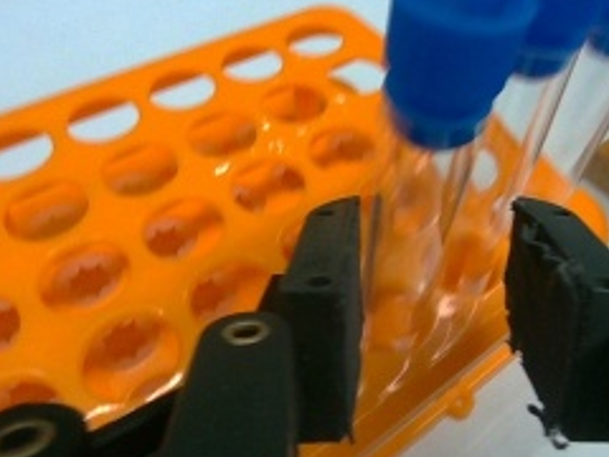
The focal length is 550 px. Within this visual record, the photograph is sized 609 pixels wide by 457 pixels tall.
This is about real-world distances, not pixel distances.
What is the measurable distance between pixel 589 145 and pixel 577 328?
0.167 ft

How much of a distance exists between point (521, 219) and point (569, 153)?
0.02 meters

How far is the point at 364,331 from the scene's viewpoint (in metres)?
0.10

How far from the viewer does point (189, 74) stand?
0.17 m

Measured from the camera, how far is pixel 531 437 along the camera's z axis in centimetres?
14.2

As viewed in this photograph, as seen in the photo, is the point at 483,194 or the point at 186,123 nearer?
the point at 483,194

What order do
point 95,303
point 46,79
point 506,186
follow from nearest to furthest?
point 506,186 → point 95,303 → point 46,79

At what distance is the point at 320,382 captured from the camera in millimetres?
76

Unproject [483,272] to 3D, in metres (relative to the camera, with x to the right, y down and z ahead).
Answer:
(0.038, 0.009, 0.113)

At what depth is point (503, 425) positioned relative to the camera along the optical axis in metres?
0.14

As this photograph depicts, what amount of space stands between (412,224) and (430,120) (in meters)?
0.02

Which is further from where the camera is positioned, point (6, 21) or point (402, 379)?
point (6, 21)

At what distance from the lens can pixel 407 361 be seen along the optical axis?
10.8 centimetres

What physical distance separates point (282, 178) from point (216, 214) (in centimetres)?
2.0

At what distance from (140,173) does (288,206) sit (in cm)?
3.9

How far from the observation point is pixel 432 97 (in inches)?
2.41

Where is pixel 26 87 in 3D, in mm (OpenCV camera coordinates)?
(-111, -57, 240)

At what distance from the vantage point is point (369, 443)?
102 millimetres

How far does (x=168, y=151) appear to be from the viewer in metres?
0.15

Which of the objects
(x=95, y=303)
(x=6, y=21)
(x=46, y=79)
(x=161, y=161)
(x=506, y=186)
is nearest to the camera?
(x=506, y=186)

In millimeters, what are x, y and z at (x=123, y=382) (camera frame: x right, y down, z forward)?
(-34, 29, 112)

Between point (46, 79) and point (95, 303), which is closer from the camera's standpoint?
point (95, 303)
